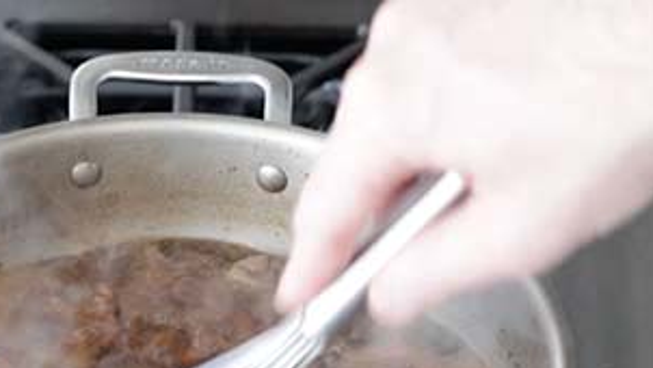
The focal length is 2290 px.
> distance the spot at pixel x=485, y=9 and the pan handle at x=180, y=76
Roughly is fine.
25 centimetres.
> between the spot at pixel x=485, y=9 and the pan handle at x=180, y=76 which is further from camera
The pan handle at x=180, y=76.
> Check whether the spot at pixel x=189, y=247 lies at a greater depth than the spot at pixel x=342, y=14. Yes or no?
No.
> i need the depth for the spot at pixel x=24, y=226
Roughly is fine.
102 centimetres.
